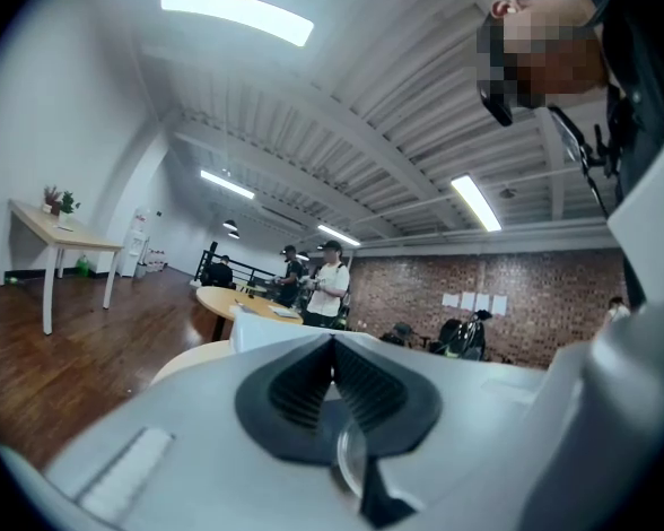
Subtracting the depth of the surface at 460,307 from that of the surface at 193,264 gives 1.36 m.
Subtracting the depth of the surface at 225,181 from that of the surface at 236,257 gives 1.66 m.
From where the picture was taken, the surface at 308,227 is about 4.35 m away.
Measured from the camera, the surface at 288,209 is 3.94 m away.
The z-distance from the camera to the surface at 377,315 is 3.65 m.
